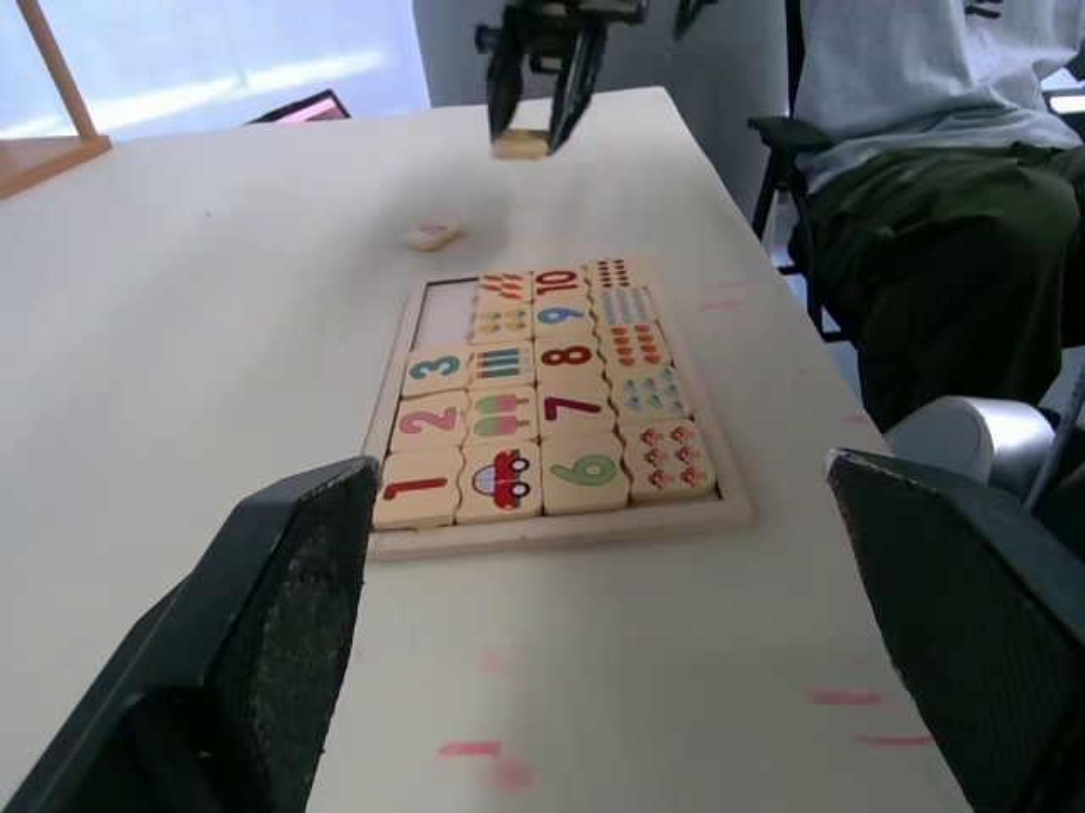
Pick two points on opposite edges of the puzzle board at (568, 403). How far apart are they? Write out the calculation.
Actual span ≈ 13.3 cm
Edges: (373, 419), (704, 392)
Span in the image = √((704 - 373)² + (419 - 392)²) = 332 px
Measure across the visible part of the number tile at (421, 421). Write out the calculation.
Actual span ≈ 2.7 cm
Edges: (396, 424), (464, 417)
Span in the image = √((464 - 396)² + (424 - 417)²) = 68 px
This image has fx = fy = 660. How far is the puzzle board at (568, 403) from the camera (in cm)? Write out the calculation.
Distance from the camera = focal length · actual span / span in the image = 660 · 13.3 / 332 = 26.4 cm
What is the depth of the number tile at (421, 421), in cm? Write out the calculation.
Distance from the camera = focal length · actual span / span in the image = 660 · 2.7 / 68 = 26.2 cm
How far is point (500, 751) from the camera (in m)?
0.159
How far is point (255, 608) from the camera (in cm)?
6.1
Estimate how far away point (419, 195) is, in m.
0.493
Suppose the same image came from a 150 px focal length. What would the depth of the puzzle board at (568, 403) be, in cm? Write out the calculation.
Distance from the camera = focal length · actual span / span in the image = 150 · 13.3 / 332 = 6.0 cm
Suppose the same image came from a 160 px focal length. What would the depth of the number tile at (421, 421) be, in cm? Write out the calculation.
Distance from the camera = focal length · actual span / span in the image = 160 · 2.7 / 68 = 6.4 cm
